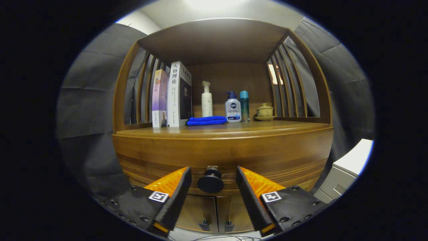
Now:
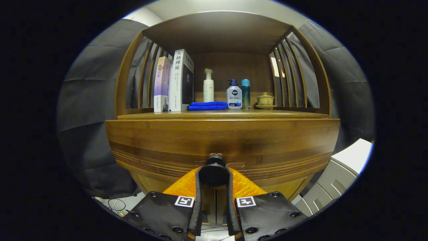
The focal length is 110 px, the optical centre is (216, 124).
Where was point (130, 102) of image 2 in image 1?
[130, 115]
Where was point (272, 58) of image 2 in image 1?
[269, 65]
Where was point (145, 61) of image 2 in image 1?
[143, 72]
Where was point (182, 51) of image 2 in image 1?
[178, 63]
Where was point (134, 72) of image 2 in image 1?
[134, 83]
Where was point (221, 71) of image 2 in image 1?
[219, 83]
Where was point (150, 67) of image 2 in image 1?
[148, 78]
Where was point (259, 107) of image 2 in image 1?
[259, 119]
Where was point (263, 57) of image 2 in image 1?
[260, 65]
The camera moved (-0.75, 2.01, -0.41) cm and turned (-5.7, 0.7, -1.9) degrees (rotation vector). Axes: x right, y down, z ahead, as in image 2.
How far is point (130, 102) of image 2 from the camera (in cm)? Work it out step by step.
Same point in image 1: (130, 115)
Lens distortion: too large to triangulate
Depth by eye ~ 66.3 cm
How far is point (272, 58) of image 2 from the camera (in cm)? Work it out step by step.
Same point in image 1: (269, 65)
Lens distortion: too large to triangulate
Depth by eye ~ 42.5 cm
